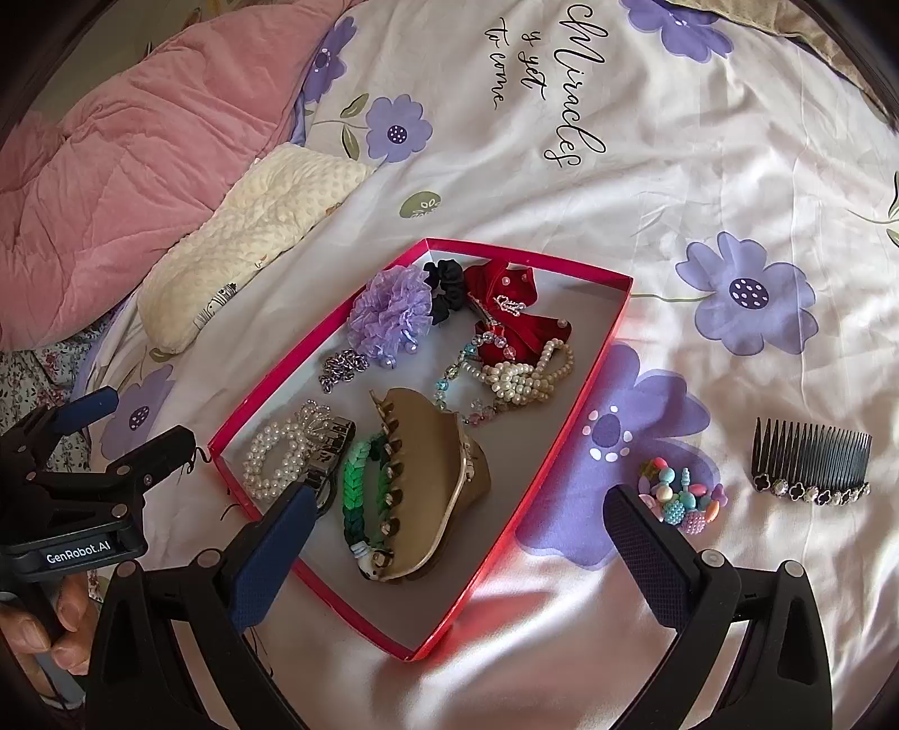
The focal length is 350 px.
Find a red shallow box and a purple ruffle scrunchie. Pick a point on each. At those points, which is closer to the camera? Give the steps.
Red shallow box: at (407, 617), depth ≈ 13.8 cm
Purple ruffle scrunchie: at (391, 315), depth ≈ 23.4 cm
Depths: 13.8 < 23.4
Closer: red shallow box
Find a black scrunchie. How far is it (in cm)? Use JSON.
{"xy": [444, 274], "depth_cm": 28.0}
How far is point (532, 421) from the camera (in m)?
0.20
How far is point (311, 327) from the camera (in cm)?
31.0
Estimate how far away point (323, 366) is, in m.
0.27
